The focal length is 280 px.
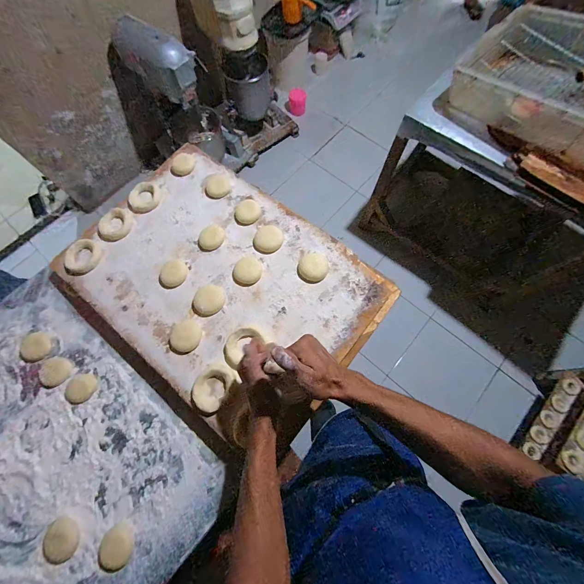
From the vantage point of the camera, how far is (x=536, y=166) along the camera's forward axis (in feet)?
2.816

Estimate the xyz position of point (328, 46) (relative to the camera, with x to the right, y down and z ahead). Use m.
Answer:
(0.282, -1.908, 2.144)

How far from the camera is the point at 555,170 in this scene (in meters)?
0.843

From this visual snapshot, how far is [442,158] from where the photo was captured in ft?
3.356

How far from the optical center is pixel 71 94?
140.8 cm

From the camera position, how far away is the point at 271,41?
6.560 feet

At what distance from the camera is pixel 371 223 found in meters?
1.521

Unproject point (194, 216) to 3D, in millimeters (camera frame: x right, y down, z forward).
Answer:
(-218, -169, 614)

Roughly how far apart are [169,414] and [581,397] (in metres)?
1.479

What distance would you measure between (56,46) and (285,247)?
65.57 inches

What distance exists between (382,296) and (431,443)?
252 millimetres

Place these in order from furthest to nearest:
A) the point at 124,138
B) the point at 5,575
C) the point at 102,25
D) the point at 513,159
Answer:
the point at 124,138, the point at 102,25, the point at 513,159, the point at 5,575

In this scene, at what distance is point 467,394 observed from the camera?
59.38 inches

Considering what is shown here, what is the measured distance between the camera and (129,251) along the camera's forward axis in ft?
1.902

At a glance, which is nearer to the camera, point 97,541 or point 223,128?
point 97,541

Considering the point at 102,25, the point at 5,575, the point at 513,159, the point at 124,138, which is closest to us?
the point at 5,575

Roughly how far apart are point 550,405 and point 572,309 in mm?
631

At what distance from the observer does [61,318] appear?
58.0 cm

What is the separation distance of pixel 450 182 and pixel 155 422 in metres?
1.289

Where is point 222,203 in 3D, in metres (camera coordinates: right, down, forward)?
(-0.157, -0.201, 0.625)

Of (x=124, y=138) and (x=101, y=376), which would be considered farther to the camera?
(x=124, y=138)

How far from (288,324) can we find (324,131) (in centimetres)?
187.3

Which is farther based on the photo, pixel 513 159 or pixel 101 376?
pixel 513 159
